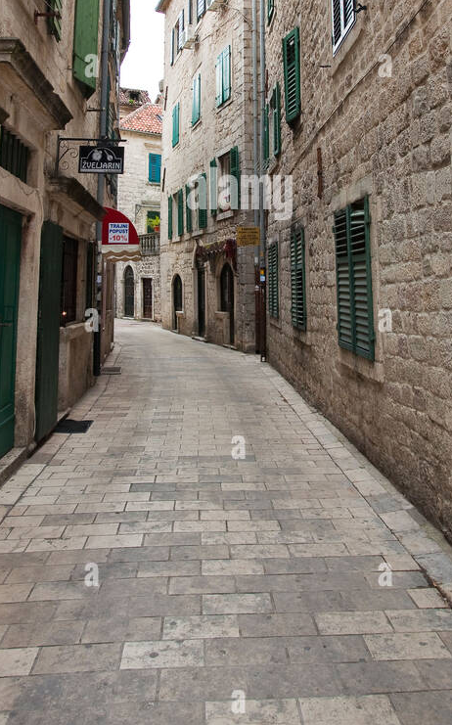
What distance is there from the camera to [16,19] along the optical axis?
5.10 meters

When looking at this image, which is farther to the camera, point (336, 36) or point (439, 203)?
point (336, 36)

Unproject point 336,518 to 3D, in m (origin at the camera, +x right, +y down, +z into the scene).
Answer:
(0.79, 1.06, 4.72)

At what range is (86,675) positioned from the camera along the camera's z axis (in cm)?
295

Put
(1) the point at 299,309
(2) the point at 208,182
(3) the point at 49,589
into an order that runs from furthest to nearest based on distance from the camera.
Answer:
1. (2) the point at 208,182
2. (1) the point at 299,309
3. (3) the point at 49,589

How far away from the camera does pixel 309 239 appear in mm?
8776

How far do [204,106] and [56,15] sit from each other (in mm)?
13705

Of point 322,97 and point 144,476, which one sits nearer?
point 144,476

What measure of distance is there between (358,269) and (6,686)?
14.6 ft

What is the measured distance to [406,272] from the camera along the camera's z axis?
4682mm

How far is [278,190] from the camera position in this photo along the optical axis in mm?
11952

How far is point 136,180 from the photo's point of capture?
31.5 meters

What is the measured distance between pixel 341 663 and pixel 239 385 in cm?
801

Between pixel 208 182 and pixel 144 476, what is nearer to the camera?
pixel 144 476

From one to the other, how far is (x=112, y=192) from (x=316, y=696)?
13.0 metres

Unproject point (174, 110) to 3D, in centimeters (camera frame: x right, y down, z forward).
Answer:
(-208, -1016, 2357)

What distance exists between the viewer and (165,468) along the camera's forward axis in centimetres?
598

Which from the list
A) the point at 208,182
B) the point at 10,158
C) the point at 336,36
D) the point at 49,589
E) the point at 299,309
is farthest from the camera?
the point at 208,182

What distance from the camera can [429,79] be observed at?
153 inches

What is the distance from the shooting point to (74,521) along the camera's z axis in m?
4.74

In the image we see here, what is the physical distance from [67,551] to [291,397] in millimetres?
5933

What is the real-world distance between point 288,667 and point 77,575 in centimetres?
144

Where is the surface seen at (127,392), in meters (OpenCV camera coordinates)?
(-1.55, 0.40, 10.17)
